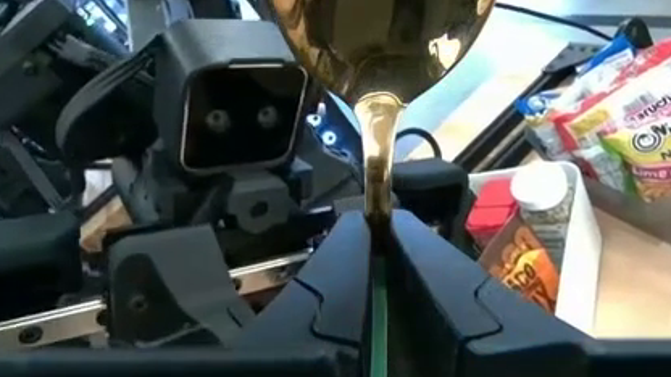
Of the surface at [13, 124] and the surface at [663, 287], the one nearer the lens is the surface at [13, 124].
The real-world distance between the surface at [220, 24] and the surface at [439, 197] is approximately 11.0 cm.
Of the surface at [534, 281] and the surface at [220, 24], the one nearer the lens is the surface at [220, 24].
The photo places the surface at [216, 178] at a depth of 18.7 cm.
